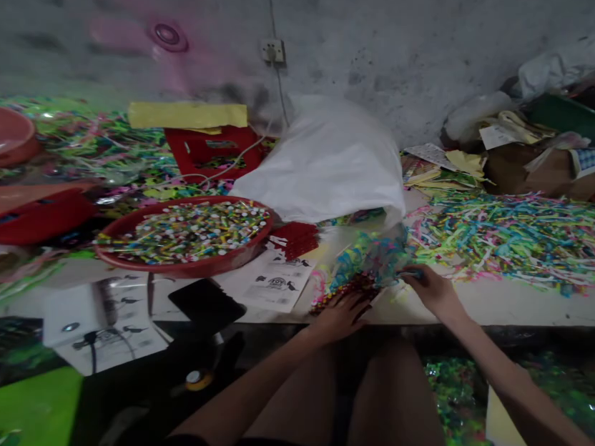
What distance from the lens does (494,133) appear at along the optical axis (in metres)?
0.72

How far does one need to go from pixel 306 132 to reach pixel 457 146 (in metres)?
0.88

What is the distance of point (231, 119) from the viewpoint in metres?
0.80

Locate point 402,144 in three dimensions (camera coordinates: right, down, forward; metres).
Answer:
(0.595, -0.613, 1.224)

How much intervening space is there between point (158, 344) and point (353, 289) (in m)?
0.42

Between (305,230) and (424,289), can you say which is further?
(305,230)

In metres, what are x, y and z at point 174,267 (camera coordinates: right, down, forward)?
(-0.231, 0.117, 0.524)

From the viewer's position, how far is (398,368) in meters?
0.40

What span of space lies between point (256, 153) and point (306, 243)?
1.831ft

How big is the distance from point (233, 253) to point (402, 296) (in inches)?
16.22

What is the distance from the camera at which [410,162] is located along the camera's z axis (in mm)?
1067

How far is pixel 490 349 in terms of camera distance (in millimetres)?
231

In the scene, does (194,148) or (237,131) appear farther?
(194,148)

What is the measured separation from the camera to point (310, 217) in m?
0.66

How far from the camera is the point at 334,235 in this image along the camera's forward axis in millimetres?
689

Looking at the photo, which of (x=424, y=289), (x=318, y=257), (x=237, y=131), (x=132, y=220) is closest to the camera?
(x=424, y=289)

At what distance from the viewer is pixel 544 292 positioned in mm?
464

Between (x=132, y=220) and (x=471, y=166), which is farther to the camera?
(x=471, y=166)

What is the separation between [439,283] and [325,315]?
0.24 m

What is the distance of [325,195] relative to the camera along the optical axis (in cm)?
67.4

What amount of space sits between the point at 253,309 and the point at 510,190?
117.1 cm

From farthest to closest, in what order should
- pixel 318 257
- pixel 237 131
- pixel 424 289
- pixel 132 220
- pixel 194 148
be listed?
pixel 194 148 → pixel 237 131 → pixel 132 220 → pixel 318 257 → pixel 424 289

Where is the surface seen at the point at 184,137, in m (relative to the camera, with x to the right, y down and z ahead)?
(-0.346, -0.367, 0.881)
